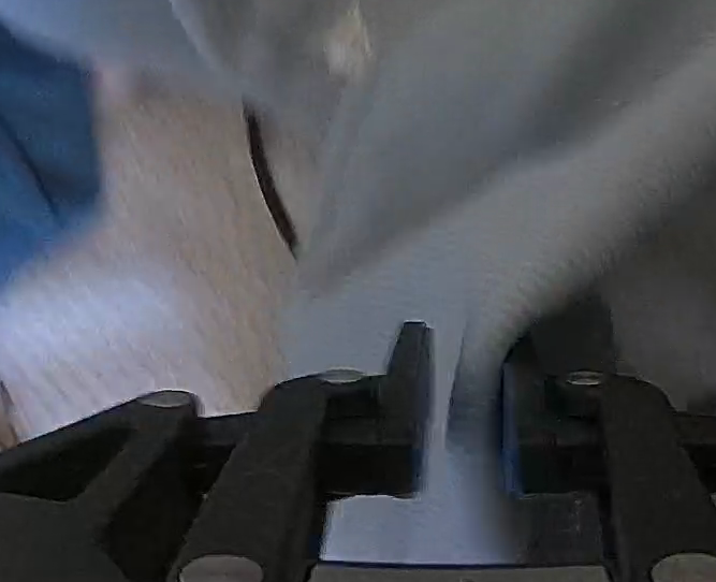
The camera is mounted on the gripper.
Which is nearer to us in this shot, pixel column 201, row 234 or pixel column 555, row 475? That's pixel column 555, row 475.
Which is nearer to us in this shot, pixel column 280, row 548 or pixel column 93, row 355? That's pixel column 280, row 548.
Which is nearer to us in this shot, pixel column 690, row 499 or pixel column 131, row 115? That's pixel column 690, row 499.
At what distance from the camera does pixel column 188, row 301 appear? About 0.292 meters from the camera.
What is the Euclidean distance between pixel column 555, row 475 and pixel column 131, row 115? I get 0.248 meters.
